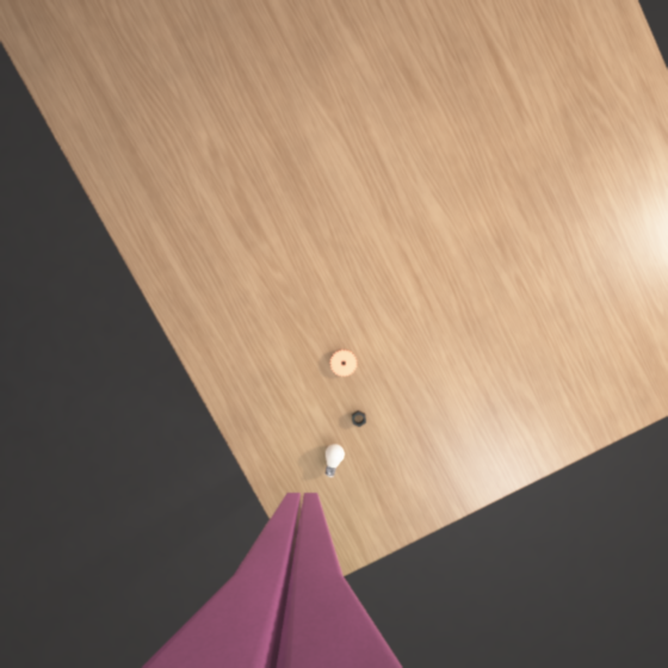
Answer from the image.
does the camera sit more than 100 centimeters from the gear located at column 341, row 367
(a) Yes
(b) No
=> b
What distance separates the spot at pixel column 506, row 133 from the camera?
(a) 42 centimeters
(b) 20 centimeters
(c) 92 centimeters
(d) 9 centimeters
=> a
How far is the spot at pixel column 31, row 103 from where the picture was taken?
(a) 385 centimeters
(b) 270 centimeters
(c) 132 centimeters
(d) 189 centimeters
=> c
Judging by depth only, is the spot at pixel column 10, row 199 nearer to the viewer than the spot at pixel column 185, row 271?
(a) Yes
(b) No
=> b
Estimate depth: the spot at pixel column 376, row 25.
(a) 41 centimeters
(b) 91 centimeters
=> a
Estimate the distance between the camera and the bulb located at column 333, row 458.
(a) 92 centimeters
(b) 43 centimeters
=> b
